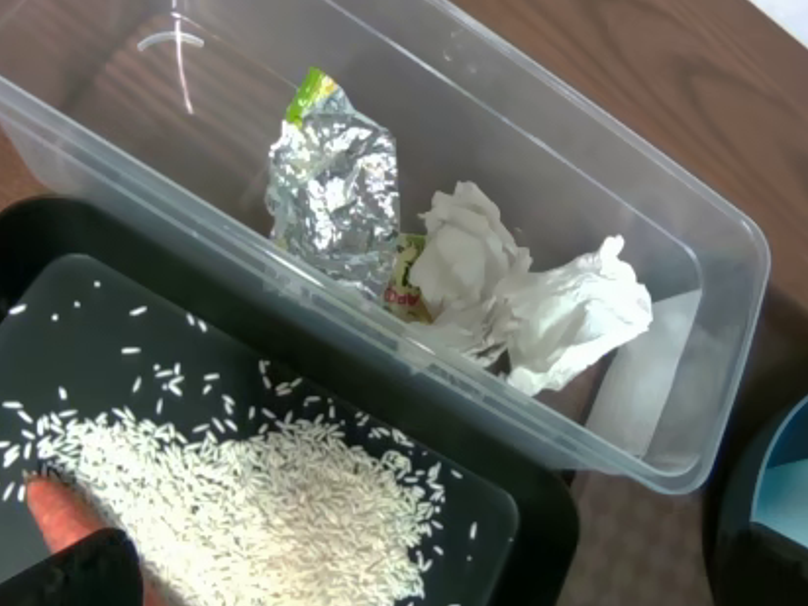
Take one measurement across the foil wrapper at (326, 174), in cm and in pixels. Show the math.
Real size ≈ 6.4 cm
Endpoints: (272, 146), (399, 213)
Apparent size = √((399 − 272)² + (213 − 146)²) = 144 px
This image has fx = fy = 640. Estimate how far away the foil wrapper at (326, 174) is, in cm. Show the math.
Distance from the camera = focal length × real size ÷ apparent size = 640 × 6.4 ÷ 144 = 28.4 cm
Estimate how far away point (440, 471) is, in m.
0.307
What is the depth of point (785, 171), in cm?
43.9
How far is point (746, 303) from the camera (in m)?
0.274
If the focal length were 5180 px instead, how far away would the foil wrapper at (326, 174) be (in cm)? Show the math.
Distance from the camera = focal length × real size ÷ apparent size = 5180 × 6.4 ÷ 144 = 230.2 cm
